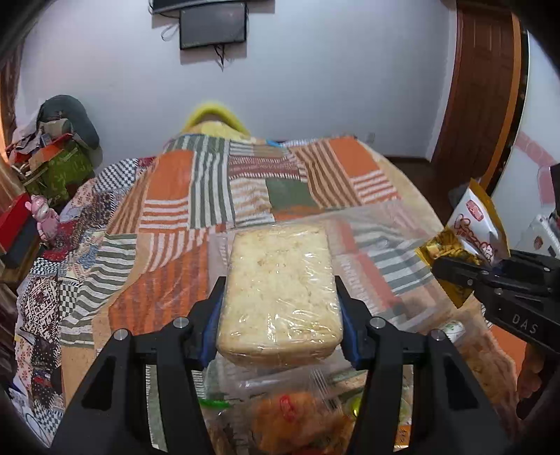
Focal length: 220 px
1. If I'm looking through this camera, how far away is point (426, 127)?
Roughly 1.61 m from the viewpoint.
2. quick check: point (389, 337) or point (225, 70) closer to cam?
Point (389, 337), I think.
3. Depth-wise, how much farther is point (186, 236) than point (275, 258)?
Just about 0.30 m.
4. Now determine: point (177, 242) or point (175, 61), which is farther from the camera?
The more distant is point (175, 61).
